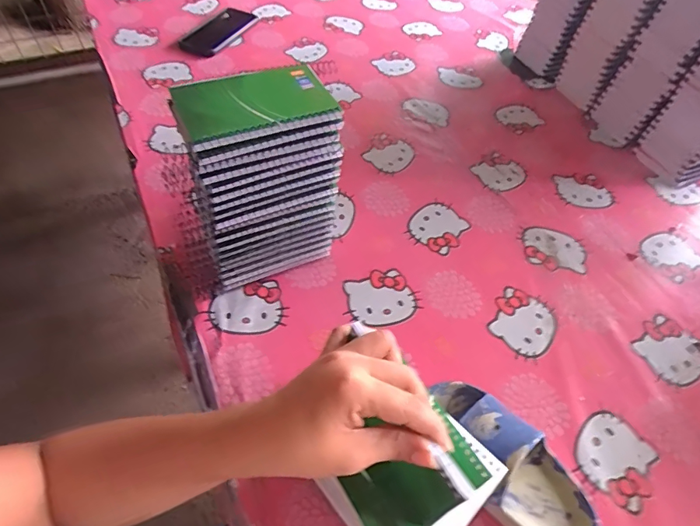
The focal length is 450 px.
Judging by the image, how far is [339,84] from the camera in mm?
777

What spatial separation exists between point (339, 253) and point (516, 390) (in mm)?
252

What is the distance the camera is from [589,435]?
0.443 metres

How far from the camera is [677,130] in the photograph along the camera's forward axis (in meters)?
0.661

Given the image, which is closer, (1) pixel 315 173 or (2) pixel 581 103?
(1) pixel 315 173

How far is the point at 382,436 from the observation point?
272 millimetres

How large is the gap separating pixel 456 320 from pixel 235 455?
1.022 ft

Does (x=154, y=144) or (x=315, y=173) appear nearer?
(x=315, y=173)

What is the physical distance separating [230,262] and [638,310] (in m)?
0.484

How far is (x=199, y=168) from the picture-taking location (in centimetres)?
37.0

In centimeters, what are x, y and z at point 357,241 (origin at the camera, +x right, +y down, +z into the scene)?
(0.9, -2.7, 57.5)

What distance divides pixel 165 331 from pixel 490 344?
4.055ft

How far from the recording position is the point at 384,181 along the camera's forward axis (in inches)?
25.72

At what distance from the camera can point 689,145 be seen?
65.0 centimetres

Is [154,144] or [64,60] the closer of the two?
[154,144]

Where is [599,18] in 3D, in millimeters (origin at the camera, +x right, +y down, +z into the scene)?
(398, -391, 716)

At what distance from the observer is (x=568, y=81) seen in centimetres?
79.8

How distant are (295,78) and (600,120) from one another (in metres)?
0.603

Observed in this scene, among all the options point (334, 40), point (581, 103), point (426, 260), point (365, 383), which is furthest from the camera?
point (334, 40)

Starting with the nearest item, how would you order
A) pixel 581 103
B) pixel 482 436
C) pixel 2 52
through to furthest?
pixel 482 436
pixel 581 103
pixel 2 52

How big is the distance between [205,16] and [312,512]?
37.77 inches

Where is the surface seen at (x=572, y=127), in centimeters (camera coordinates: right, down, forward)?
(37.7, -22.9, 76.0)

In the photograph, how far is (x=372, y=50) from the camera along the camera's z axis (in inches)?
33.82
